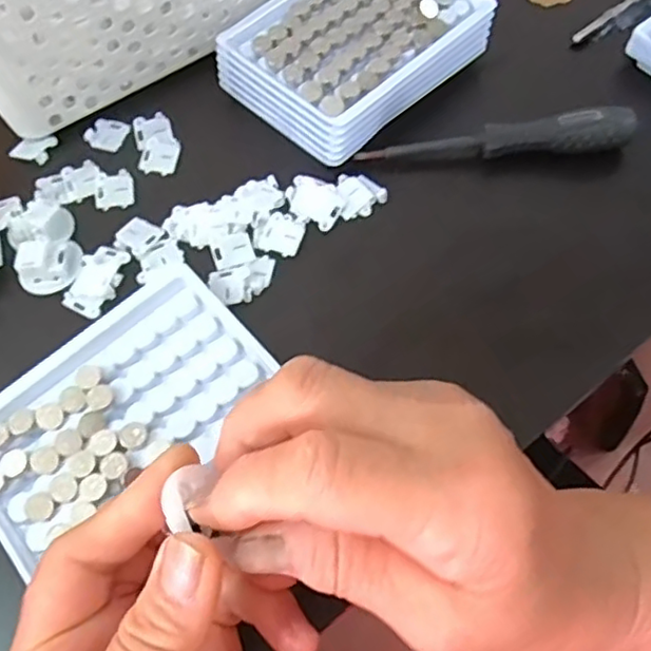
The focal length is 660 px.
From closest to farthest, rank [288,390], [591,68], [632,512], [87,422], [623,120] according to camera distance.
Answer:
1. [288,390]
2. [632,512]
3. [87,422]
4. [623,120]
5. [591,68]

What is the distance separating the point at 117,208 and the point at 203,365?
0.374 ft

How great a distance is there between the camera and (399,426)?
0.18 meters

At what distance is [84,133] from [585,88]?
0.963 ft

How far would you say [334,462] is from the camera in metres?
0.17

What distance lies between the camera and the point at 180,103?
0.39 metres

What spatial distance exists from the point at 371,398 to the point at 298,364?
24mm

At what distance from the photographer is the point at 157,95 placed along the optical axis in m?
0.40

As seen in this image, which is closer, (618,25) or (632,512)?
(632,512)

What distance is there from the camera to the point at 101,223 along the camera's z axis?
35.2 centimetres

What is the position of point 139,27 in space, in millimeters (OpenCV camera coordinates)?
(-100, -160, 356)

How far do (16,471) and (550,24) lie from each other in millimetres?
390

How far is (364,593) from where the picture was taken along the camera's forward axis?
187mm

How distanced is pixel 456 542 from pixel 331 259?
196mm

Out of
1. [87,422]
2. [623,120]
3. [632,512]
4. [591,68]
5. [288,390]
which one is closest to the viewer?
[288,390]

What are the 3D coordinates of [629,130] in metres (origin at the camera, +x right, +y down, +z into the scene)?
(0.158, -0.101, 0.344)

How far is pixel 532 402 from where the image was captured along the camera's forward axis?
30.7cm

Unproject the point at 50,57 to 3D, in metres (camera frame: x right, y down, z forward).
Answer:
(-0.142, -0.138, 0.339)

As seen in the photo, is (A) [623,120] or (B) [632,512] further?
(A) [623,120]

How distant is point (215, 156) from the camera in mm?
369

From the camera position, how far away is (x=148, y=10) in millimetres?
349

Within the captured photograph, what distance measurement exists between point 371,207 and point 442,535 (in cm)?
21.3

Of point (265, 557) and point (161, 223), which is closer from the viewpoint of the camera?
point (265, 557)
